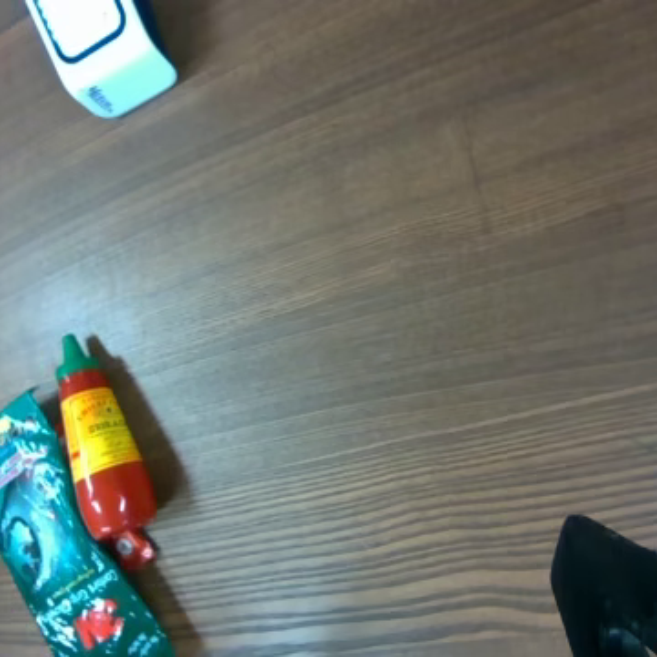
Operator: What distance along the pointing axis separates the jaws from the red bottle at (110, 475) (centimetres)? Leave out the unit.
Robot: 31.5
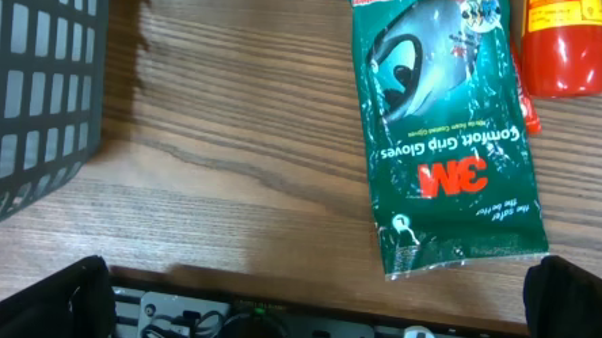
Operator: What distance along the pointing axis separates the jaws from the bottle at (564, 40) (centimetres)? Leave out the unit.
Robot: 24.8
